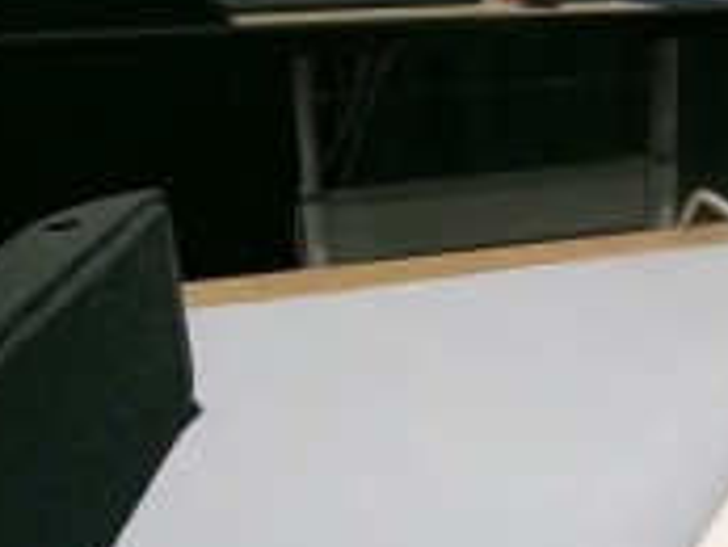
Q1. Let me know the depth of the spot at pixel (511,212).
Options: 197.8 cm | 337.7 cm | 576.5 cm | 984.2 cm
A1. 197.8 cm

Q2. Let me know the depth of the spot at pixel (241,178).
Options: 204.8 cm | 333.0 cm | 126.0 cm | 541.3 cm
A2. 204.8 cm

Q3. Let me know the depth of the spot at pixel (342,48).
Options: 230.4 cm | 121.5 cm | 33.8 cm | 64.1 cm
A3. 121.5 cm

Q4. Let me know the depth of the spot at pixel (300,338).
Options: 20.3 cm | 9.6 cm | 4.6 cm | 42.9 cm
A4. 42.9 cm

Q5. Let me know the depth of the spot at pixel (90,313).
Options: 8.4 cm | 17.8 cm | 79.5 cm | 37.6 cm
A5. 8.4 cm

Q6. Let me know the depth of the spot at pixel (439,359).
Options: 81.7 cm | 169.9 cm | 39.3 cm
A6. 39.3 cm

